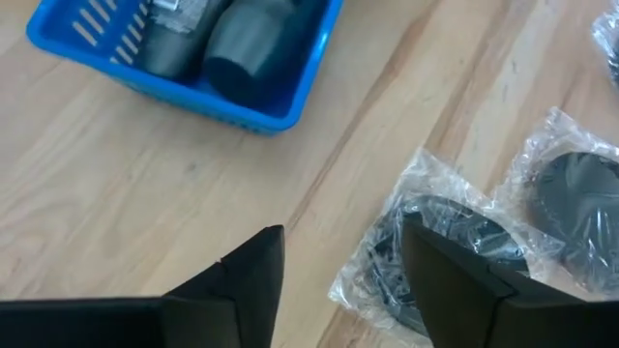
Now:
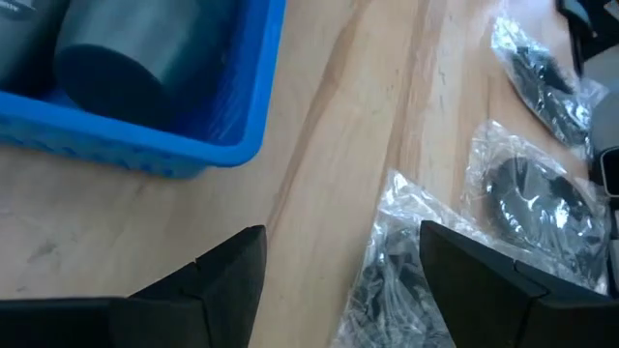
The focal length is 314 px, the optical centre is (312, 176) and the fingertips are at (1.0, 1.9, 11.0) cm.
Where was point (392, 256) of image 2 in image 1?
[403, 213]
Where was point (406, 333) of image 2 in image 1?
[402, 269]
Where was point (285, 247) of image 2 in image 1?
[328, 193]
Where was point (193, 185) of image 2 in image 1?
[274, 140]
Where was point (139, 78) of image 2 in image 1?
[243, 76]
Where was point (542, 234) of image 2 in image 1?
[582, 226]
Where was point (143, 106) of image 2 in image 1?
[246, 91]
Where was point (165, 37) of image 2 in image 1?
[258, 50]
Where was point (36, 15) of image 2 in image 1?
[196, 35]
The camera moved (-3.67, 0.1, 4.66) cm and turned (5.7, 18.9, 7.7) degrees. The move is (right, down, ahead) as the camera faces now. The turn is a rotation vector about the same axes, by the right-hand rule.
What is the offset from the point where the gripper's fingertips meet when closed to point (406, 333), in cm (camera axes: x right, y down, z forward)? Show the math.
Match in image 1: (402, 269)
Lens distortion: small
Corrected for the turn = (402, 269) rotated by (-5.7, -18.9, -7.7) degrees = (311, 293)
Shift in x = 311 − 406 = -95 px
Pixels from centre = 311 − 312 = -1 px
Depth = (focal length × move right − pixels from centre × move ahead) ÷ shift = (314 × (-3.67) − (-1) × 4.66) ÷ (-95) = (-1152.38 − (-4.66)) ÷ (-95) = -1147.72 ÷ (-95) = 12.1 cm
Right of the camera = (x − centre x) × depth ÷ focal length = (406 − 312) × 12.1 ÷ 314 = 3.6 cm
Down from the camera = (y − centre y) × depth ÷ focal length = (333 − 176) × 12.1 ÷ 314 = 6.0 cm
Offset = (right, down, depth) − fingertips = (3.6, 6.0, 12.1) − (1.0, 1.9, 11.0) = (2.6, 4.1, 1.1) cm
Between the fingers? no
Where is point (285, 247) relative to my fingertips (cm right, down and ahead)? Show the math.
Match in image 1: (328, 193)
Lens distortion: small
Corrected for the turn = (328, 193) rotated by (-5.7, -18.9, -7.7) degrees = (226, 231)
Shift in x = 226 − 285 = -59 px
Pixels from centre = 226 − 312 = -86 px
Depth = (focal length × move right − pixels from centre × move ahead) ÷ shift = (314 × (-3.67) − (-86) × 4.66) ÷ (-59) = (-1152.38 − (-400.76)) ÷ (-59) = -751.62 ÷ (-59) = 12.7 cm
Right of the camera = (x − centre x) × depth ÷ focal length = (285 − 312) × 12.7 ÷ 314 = -1.1 cm
Down from the camera = (y − centre y) × depth ÷ focal length = (247 − 176) × 12.7 ÷ 314 = 2.9 cm
Offset = (right, down, depth) − fingertips = (-1.1, 2.9, 12.7) − (1.0, 1.9, 11.0) = (-2.1, 1.0, 1.7) cm
Between the fingers? maybe
